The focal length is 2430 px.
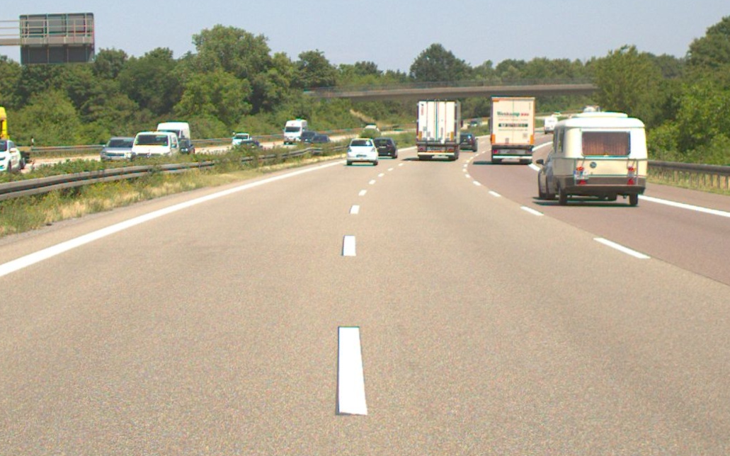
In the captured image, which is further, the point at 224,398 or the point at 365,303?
the point at 365,303

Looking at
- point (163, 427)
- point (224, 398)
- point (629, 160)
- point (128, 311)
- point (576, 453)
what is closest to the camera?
point (576, 453)

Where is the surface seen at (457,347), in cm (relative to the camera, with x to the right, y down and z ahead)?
(68, 86, 1770)

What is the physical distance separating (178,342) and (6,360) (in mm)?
1810

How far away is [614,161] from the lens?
54772mm

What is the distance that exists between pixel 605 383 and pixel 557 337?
342 cm

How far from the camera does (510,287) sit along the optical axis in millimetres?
24870

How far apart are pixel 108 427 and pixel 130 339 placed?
538 centimetres

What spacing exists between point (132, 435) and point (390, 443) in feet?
4.34

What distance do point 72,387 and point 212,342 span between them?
3.28 m

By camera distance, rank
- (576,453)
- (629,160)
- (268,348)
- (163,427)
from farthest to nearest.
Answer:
(629,160) → (268,348) → (163,427) → (576,453)

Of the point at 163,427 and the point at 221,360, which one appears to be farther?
the point at 221,360

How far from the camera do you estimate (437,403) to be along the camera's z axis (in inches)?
548

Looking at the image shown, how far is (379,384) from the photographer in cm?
1498

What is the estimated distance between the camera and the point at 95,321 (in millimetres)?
19745

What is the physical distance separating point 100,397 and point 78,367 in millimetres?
1690

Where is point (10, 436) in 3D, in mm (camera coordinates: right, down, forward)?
(-1811, 1057, 12375)

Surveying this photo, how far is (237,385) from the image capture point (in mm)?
14862

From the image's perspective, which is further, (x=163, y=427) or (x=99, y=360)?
(x=99, y=360)

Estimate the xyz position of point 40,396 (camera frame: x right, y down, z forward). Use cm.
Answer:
(-189, 98, 1413)

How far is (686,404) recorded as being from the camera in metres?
14.1

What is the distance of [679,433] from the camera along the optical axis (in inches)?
500

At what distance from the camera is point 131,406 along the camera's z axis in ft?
44.9
